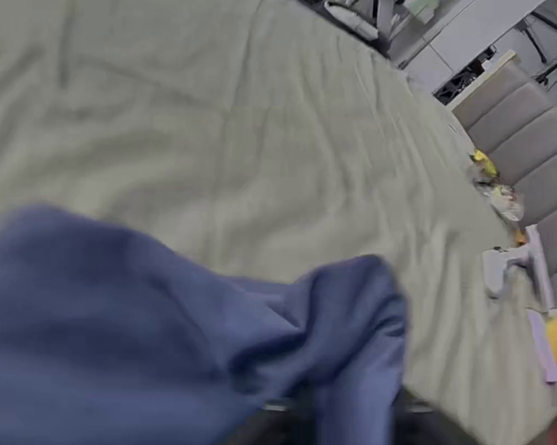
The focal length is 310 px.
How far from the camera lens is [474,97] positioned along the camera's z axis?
993mm

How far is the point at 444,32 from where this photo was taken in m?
2.660

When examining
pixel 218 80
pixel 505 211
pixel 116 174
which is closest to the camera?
pixel 116 174

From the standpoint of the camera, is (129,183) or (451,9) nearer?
(129,183)

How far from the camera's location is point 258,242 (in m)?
0.201

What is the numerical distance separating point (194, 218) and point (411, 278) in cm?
19.2

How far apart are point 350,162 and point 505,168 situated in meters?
0.803

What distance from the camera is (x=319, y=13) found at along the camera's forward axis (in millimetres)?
2483

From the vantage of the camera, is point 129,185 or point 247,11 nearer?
point 129,185

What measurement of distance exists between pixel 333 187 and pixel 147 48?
0.225m

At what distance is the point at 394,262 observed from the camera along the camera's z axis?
0.262m

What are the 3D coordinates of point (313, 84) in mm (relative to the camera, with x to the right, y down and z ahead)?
(40, -183, 391)

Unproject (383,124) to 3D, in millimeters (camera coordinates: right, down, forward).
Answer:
(149, -148, 436)

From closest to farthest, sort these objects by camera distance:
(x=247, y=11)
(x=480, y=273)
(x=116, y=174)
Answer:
(x=116, y=174) → (x=480, y=273) → (x=247, y=11)

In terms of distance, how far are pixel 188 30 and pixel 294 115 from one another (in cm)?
16.8

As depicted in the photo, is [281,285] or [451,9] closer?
[281,285]

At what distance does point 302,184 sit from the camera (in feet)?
0.845

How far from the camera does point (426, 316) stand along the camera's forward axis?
0.791 feet

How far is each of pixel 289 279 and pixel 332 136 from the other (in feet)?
0.636

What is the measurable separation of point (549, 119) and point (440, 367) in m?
0.952

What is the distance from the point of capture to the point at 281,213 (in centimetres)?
22.6

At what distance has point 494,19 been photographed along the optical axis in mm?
1995

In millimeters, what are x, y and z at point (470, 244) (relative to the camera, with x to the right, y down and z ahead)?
(258, 27, 371)
